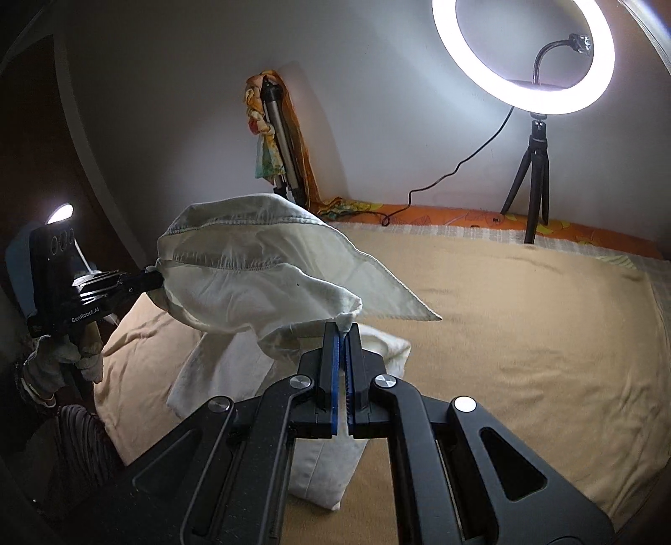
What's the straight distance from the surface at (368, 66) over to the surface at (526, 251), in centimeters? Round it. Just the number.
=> 41
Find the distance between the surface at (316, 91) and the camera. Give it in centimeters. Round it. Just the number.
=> 42
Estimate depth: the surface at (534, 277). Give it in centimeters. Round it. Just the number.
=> 29
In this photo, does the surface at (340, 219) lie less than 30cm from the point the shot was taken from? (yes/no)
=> No.
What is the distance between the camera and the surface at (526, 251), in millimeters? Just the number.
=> 326
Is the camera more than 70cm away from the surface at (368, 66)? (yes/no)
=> No.
